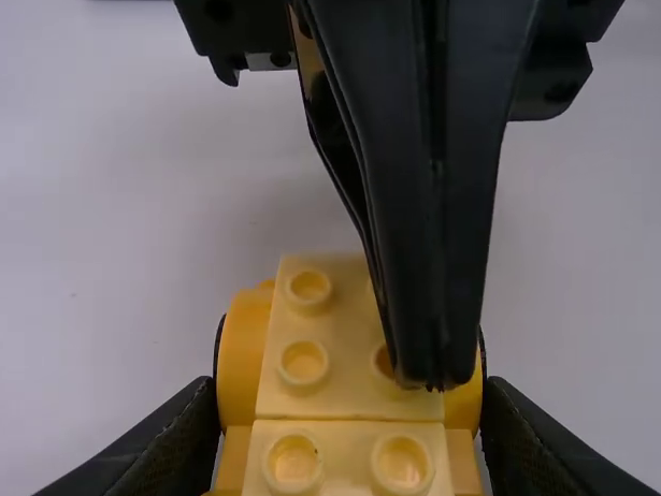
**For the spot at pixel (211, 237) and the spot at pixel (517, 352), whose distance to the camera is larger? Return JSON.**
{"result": "spot at pixel (211, 237)"}

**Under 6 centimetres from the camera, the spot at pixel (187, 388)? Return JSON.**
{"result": false}

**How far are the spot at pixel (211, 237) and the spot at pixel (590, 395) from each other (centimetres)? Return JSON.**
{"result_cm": 13.2}

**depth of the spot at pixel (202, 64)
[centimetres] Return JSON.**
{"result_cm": 26.9}

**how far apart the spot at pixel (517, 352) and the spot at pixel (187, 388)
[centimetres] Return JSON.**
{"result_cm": 9.1}

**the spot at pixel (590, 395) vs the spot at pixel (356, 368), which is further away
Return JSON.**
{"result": "spot at pixel (590, 395)"}

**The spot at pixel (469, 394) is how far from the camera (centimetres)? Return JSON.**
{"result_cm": 8.3}

